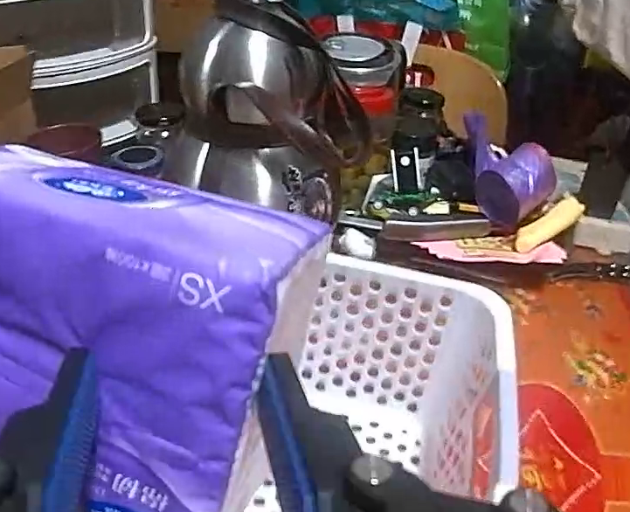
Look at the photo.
### Depth reading at pixel column 65, row 399, in m? A rough figure will do. Use a full sentence.
Seen from the camera, pixel column 65, row 399 lies at a depth of 0.09 m.

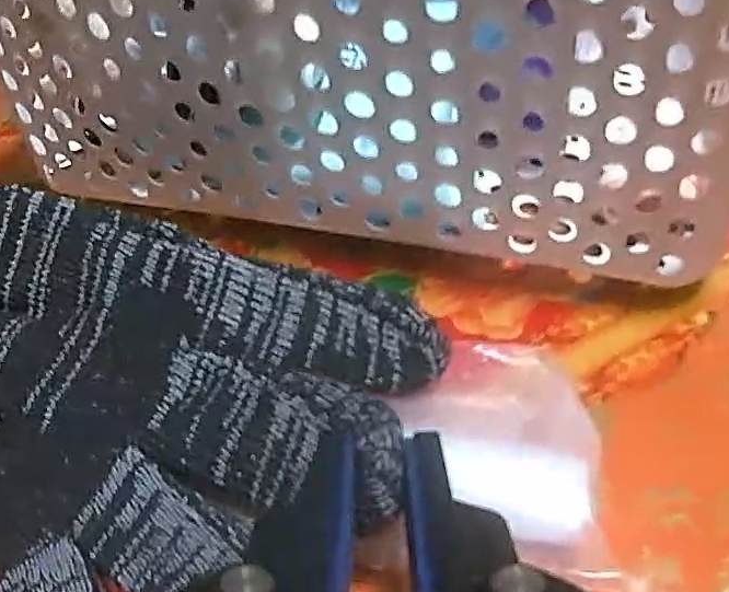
### Depth reading at pixel column 212, row 67, in m? A rough figure will do. Use a full sentence.
Seen from the camera, pixel column 212, row 67 lies at a depth of 0.18 m.

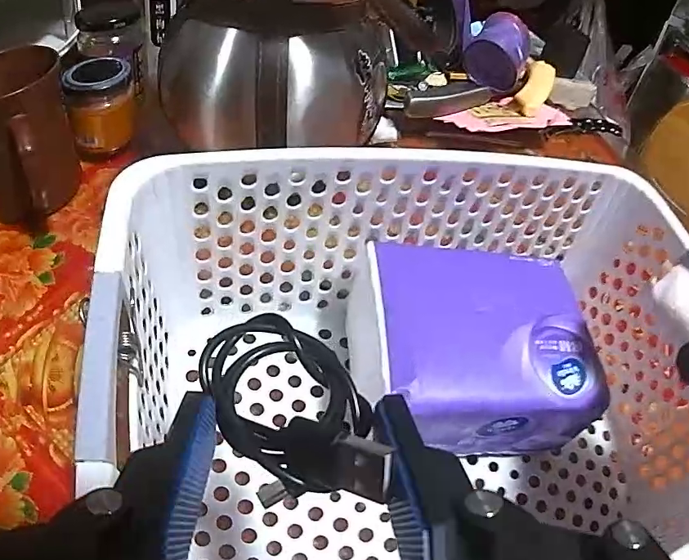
### Depth reading at pixel column 11, row 366, in m? A rough figure will do. Use a full sentence.
Seen from the camera, pixel column 11, row 366 lies at a depth of 0.25 m.

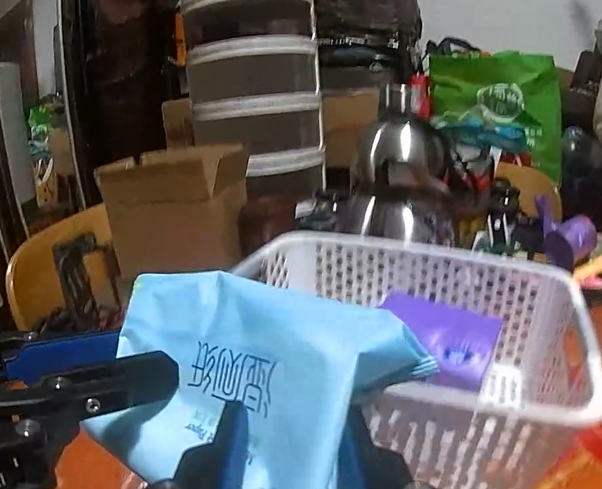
### Depth reading at pixel column 142, row 449, in m? A rough figure will do. Use a full sentence.
Seen from the camera, pixel column 142, row 449 lies at a depth of 0.13 m.

